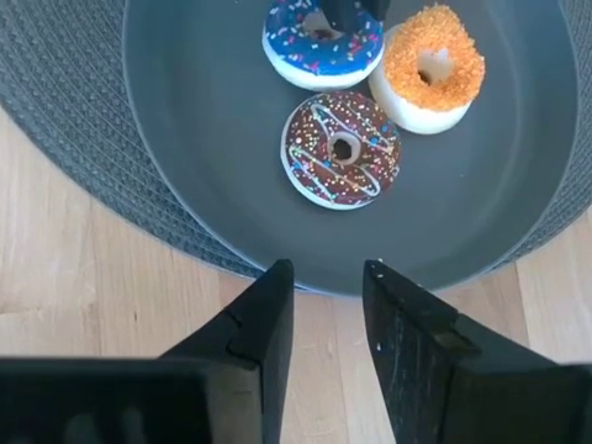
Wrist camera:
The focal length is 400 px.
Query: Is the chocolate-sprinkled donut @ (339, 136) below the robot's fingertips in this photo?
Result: no
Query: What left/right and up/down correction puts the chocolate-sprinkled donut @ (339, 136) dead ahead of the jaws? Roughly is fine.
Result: 1 cm to the right, then 3 cm up
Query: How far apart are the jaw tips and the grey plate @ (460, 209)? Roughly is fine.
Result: 10 cm
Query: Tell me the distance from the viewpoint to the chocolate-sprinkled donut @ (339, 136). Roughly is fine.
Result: 16 cm
